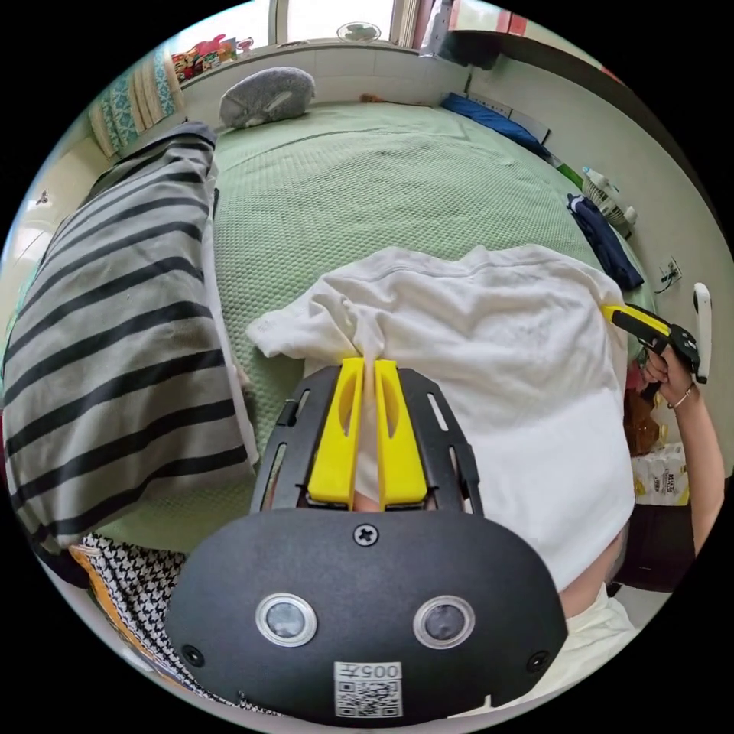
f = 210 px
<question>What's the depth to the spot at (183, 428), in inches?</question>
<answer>4.9 inches</answer>
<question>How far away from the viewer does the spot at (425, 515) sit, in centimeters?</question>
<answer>5.0 centimeters</answer>
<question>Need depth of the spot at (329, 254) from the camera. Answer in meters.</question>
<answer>0.233 meters</answer>
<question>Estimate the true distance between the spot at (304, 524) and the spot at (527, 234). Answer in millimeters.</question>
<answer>446 millimeters</answer>
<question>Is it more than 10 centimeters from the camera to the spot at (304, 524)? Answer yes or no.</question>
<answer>No</answer>
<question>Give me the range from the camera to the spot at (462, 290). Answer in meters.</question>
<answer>0.219 meters</answer>
